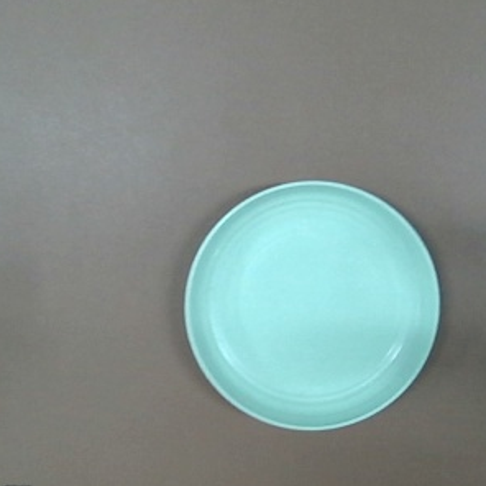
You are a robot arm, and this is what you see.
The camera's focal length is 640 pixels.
- the plate at pixel column 314, row 289 physical width: 199 mm
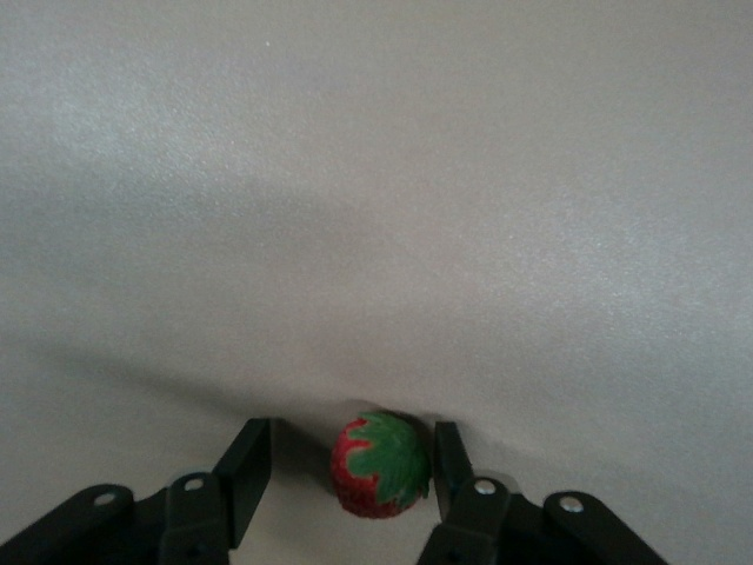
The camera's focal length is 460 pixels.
- the small strawberry at pixel column 380, row 470 physical width: 31 mm
